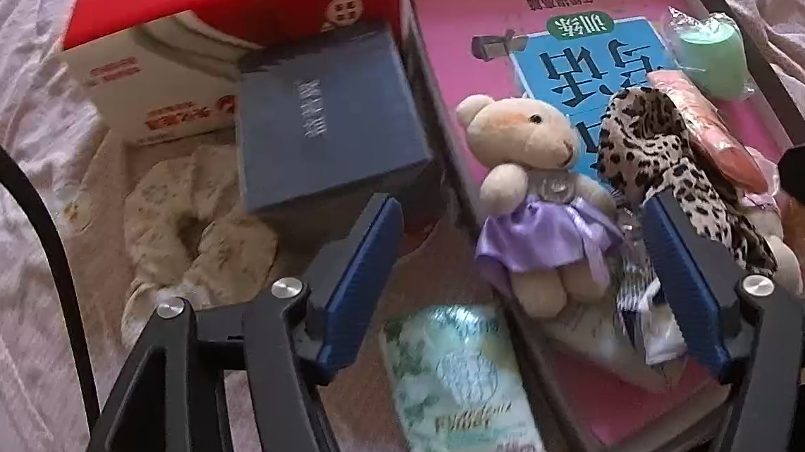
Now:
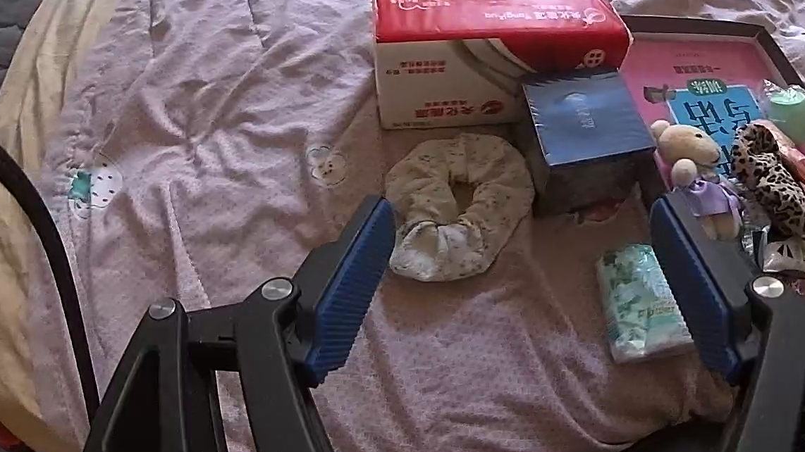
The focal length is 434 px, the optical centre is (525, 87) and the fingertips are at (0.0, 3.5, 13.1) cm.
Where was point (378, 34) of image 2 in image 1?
[68, 36]
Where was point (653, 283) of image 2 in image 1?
[452, 379]
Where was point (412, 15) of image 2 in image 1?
[107, 0]
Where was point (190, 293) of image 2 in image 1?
out of view
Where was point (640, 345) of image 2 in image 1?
out of view
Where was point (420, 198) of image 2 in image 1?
[137, 252]
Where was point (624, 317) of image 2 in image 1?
[413, 425]
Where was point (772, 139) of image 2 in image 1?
[675, 109]
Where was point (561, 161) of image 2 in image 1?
[263, 202]
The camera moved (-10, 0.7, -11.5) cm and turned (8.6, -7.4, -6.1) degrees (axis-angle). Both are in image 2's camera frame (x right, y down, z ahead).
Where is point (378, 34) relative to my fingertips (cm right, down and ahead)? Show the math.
Same point in image 1: (68, 36)
Lens distortion: too large to triangulate
Estimated depth ≈ 25.3 cm
Right of the camera ≈ -9.0 cm
Down from the camera ≈ -3.2 cm
From the fingertips = (right, down, depth) − fingertips = (-9.0, -3.2, 25.3) − (0.0, 3.5, 13.1) = (-9.0, -6.7, 12.2) cm
Between the fingers? no
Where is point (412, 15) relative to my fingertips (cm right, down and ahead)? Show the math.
Same point in image 1: (107, 0)
Lens distortion: too large to triangulate
Estimated depth ≈ 27.1 cm
Right of the camera ≈ -7.3 cm
Down from the camera ≈ -4.6 cm
From the fingertips = (right, down, depth) − fingertips = (-7.3, -4.6, 27.1) − (0.0, 3.5, 13.1) = (-7.3, -8.1, 14.0) cm
Between the fingers? no
